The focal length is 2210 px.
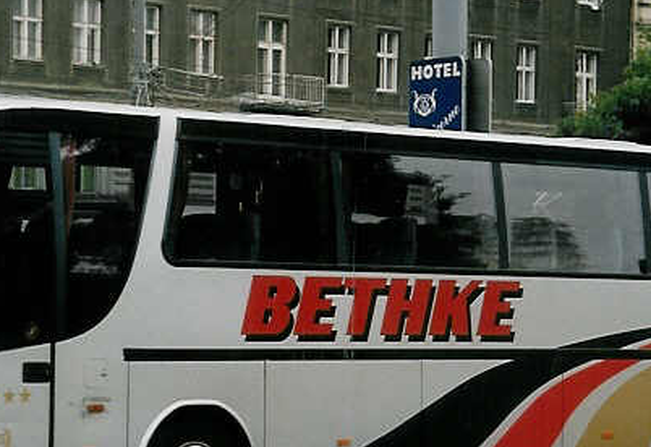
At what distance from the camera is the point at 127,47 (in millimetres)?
54780

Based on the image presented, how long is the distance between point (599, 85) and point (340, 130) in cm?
4877

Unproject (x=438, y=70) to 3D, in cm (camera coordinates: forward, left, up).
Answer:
(2055, -105, 142)

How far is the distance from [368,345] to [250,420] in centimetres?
141

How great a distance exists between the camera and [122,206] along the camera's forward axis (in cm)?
1637

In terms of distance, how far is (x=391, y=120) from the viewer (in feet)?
204

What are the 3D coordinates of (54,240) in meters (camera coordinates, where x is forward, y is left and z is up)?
(15.90, 1.96, -0.12)

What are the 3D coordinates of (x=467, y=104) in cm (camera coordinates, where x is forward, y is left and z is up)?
(2078, -133, 112)

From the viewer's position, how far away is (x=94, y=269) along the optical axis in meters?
16.2

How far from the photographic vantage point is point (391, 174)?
18343mm

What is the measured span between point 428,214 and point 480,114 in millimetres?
2475

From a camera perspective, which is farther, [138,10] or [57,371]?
[138,10]

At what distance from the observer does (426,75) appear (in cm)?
2071

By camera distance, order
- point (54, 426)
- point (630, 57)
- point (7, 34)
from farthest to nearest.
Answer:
point (630, 57), point (7, 34), point (54, 426)

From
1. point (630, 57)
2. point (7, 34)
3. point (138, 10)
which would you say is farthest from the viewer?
point (630, 57)

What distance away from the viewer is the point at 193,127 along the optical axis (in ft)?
55.9

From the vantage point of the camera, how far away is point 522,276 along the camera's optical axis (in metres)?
19.2

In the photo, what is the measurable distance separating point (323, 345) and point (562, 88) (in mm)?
48041

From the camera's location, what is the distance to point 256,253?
56.7 ft

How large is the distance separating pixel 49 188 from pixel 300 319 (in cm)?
260

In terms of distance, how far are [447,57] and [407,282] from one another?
3117 mm

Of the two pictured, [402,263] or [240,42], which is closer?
[402,263]

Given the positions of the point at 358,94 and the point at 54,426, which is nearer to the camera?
the point at 54,426
